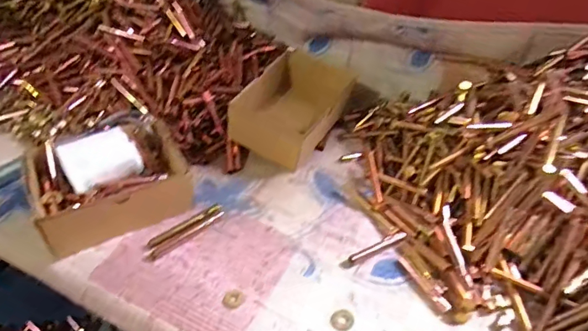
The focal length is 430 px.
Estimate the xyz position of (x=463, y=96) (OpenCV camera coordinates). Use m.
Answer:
(0.261, -0.106, 0.663)

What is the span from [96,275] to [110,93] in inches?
13.42

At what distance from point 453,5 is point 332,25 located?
213 mm

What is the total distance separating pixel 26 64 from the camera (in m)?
0.84

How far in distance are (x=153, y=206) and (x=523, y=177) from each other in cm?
48.3

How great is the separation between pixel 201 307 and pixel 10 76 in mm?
645

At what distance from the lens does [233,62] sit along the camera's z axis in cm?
79.7

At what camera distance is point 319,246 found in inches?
22.30

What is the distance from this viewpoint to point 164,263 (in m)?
0.53

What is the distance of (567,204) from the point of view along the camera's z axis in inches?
20.95

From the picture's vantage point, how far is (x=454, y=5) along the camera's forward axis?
0.74 meters

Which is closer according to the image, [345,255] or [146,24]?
[345,255]

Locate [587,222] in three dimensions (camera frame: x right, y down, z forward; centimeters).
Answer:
(34.2, 6.6, 50.3)

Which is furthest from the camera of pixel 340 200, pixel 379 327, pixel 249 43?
pixel 249 43

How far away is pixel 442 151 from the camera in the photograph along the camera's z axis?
2.041 ft

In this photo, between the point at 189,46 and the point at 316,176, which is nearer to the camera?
the point at 316,176

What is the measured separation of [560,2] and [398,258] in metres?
0.50

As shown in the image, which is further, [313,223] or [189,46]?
[189,46]

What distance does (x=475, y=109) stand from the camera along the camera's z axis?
64.2 cm

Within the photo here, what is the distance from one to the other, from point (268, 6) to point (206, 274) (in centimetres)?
59.9

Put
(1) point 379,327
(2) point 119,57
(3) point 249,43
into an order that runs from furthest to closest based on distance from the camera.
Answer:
(3) point 249,43, (2) point 119,57, (1) point 379,327

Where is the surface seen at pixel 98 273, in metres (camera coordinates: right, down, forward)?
(-0.233, 0.129, 0.515)

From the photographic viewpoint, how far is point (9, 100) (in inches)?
30.88
